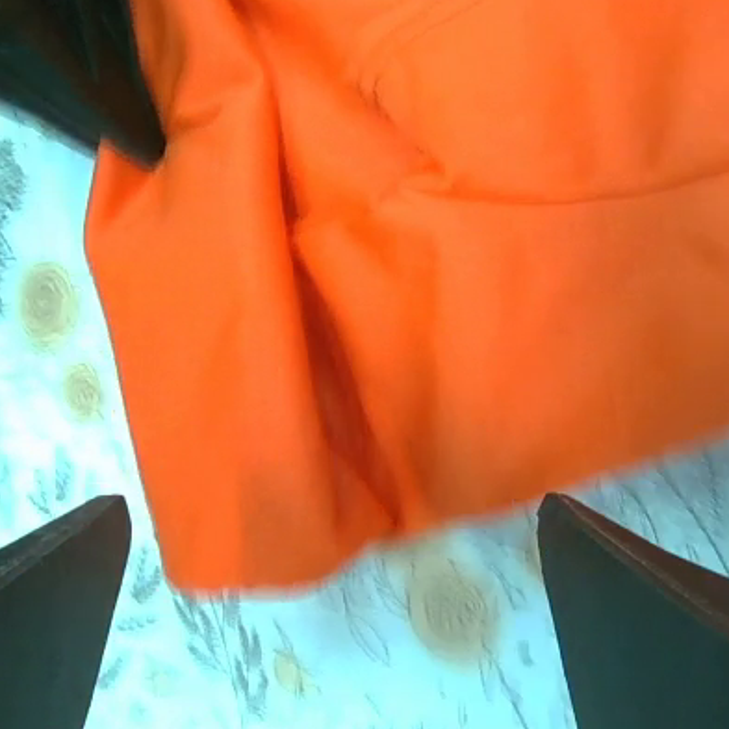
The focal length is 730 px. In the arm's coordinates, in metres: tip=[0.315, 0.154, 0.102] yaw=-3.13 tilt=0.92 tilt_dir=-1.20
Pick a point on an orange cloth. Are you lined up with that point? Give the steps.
Orange cloth: at (483, 234)
Spot straight below the gripper: (443, 475)
Error right in the image ≈ 0.014 m
Error up in the image ≈ 0.069 m
Image right, in the arm's axes = (cos(yaw), sin(yaw)) = (cos(-3.13), sin(-3.13)) = (-1.000, -0.012)
Image up, in the arm's axes = (-sin(yaw), cos(yaw)) = (0.012, -1.000)
Move = error right × image right + error up × image up = 0.014 × (-1.000, -0.012) + 0.069 × (0.012, -1.000) = (-0.013, -0.069) m
Goal = tip + move = (0.315, 0.154) + (-0.013, -0.069) = (0.302, 0.085) m
Distance to move = √((-0.013)² + (-0.069)²) = 0.070 m
Lined up (within 0.02 m)? 0.070 ≥ 0.02, so no
